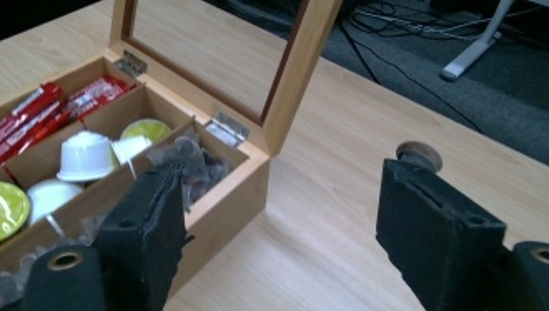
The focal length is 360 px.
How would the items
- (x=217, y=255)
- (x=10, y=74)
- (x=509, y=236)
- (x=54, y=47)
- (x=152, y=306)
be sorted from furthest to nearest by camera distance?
1. (x=54, y=47)
2. (x=10, y=74)
3. (x=509, y=236)
4. (x=217, y=255)
5. (x=152, y=306)

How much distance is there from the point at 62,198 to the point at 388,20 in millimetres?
1948

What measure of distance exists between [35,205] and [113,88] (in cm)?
14.3

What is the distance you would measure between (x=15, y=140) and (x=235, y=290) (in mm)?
228

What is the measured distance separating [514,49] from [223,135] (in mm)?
2003

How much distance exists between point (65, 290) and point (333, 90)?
0.45 meters

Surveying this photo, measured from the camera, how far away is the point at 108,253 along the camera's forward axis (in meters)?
0.07

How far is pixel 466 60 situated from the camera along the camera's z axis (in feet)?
5.47

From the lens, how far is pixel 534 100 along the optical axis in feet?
5.14

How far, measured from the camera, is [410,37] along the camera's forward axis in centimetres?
182.7

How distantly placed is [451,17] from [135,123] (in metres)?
2.09

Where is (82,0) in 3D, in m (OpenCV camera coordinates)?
(-0.802, -0.646, 1.458)

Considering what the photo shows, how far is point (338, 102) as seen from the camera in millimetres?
461

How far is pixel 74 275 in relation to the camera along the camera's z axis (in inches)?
2.31

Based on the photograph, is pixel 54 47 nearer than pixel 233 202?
No

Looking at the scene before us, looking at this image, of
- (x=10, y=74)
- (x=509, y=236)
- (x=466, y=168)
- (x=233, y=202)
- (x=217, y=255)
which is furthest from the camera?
(x=10, y=74)

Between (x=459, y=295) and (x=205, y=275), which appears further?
(x=205, y=275)

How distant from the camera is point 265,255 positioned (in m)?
0.32

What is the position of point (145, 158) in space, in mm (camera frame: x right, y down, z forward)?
(-105, 3, 289)

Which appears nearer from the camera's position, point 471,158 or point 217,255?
point 217,255

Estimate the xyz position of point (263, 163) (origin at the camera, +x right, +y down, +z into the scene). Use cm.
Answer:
(-0.9, 0.7, 29.1)

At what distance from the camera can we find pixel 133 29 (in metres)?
0.40

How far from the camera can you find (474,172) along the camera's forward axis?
0.40 metres
